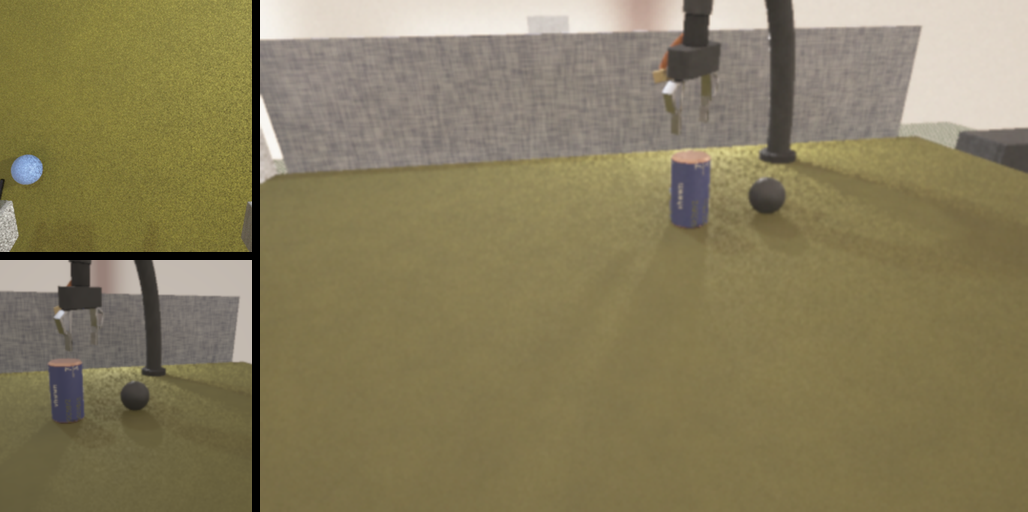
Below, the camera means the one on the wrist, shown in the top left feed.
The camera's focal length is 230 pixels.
Between the ball at <27, 169> and the point at <77, 181>, the greater distance from the camera belongs to the point at <77, 181>.
Checking the point at <8, 81> against the point at <236, 162>, the one with less depth is the point at <8, 81>.
From the lens, the point at <108, 139> is about 21.3 centimetres away.
From the lens, the point at <165, 79> is about 20.3 centimetres away.
Measured in 3D, the distance from the ball at <27, 169> to the point at <103, 90> is 9.2 centimetres.
The estimated depth of the point at <155, 109> from the camera is 20.9 centimetres.
